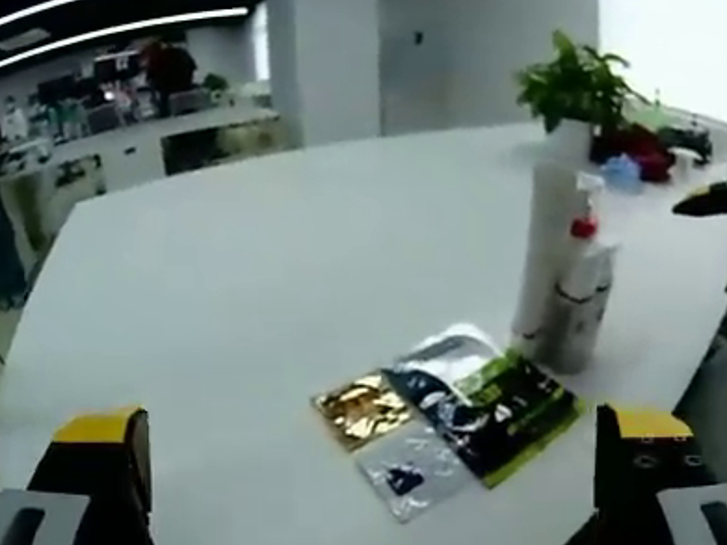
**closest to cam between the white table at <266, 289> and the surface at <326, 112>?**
white table at <266, 289>

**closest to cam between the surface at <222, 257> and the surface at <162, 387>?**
surface at <162, 387>

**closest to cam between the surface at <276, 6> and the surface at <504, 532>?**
surface at <504, 532>

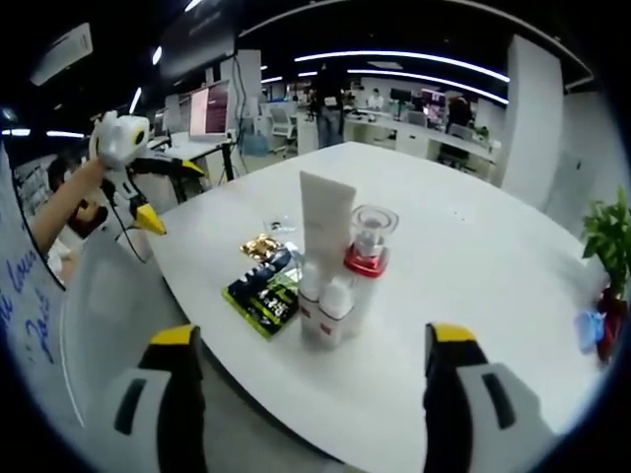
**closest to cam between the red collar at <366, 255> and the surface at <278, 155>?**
red collar at <366, 255>

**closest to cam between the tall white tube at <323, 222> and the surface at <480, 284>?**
tall white tube at <323, 222>

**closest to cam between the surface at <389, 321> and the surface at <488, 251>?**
surface at <389, 321>

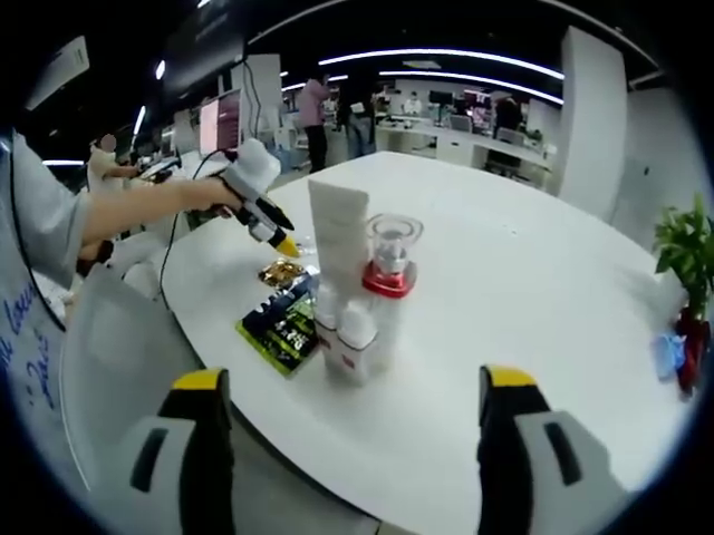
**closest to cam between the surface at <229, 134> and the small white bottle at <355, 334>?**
small white bottle at <355, 334>

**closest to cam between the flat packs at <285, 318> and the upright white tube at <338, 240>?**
upright white tube

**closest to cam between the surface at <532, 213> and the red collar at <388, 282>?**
red collar at <388, 282>

